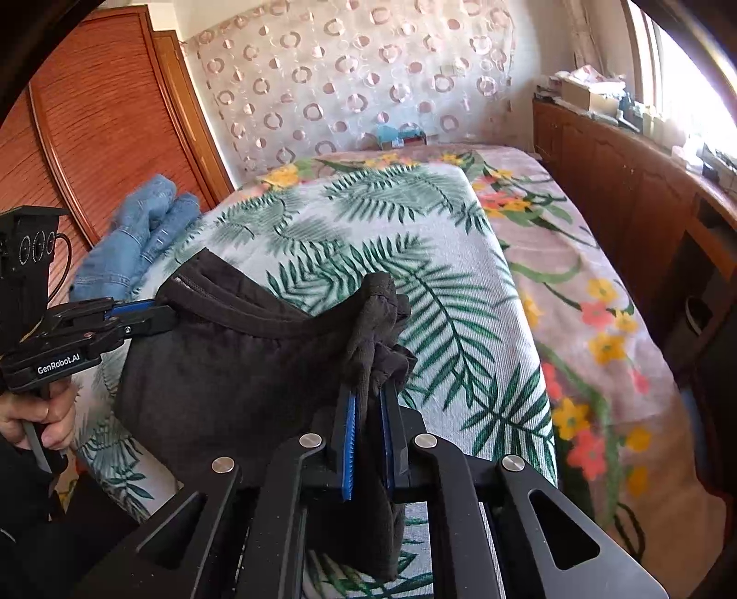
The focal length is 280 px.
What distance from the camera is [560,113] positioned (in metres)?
1.08

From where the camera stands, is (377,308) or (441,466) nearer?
(441,466)

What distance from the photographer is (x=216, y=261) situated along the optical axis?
19.2 centimetres

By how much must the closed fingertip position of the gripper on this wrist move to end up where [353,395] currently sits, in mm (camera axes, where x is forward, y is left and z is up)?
(-28, 6, 7)

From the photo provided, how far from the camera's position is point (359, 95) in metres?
1.58

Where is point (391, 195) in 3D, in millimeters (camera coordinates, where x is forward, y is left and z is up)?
(333, -30, 149)

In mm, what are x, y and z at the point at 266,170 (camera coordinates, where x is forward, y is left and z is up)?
(2076, 841, 1213)

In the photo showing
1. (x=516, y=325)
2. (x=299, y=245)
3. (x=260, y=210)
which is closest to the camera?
(x=516, y=325)

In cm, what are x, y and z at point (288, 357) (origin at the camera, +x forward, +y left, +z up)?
(16.4, 4.6, -2.5)

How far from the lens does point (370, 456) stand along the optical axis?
0.310ft

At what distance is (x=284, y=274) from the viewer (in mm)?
262

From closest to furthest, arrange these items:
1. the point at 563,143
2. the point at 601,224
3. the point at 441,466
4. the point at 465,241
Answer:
the point at 441,466, the point at 465,241, the point at 601,224, the point at 563,143

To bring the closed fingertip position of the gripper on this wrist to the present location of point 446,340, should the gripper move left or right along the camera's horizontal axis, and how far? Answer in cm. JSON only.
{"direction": "right", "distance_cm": 4.9}

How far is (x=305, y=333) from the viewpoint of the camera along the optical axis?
0.547ft

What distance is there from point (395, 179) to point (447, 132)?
179.7 cm

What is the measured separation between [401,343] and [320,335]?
0.05 m

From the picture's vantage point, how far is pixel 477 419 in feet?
0.45

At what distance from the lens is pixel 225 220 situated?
418mm

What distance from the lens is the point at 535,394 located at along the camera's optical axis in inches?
5.27

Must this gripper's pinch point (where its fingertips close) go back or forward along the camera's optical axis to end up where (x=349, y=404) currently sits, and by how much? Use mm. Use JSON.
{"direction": "back", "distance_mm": 35}

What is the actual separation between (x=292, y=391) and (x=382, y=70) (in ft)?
7.03

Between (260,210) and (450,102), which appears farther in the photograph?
(450,102)

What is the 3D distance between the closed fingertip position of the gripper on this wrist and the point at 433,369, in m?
0.05

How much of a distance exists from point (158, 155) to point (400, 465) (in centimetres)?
147.2

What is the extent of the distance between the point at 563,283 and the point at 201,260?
0.65m

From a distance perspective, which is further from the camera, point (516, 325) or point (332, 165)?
point (332, 165)

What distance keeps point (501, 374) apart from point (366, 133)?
2145mm
